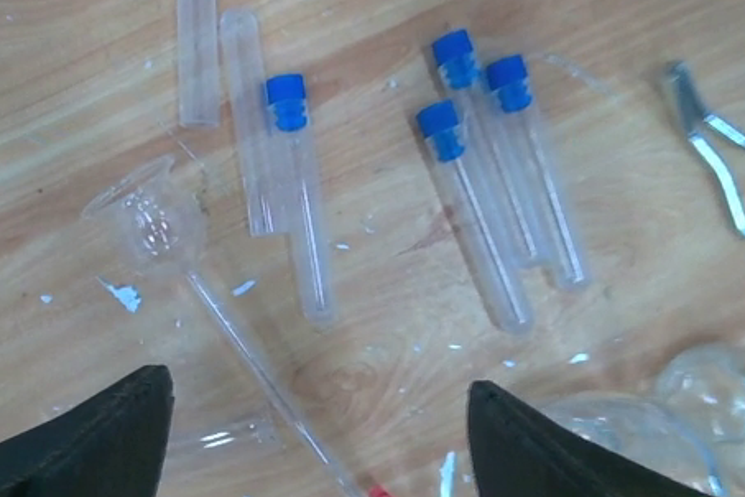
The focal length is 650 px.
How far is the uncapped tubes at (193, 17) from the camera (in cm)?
22.2
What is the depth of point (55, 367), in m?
0.231
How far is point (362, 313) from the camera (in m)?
0.232
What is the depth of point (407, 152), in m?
0.227
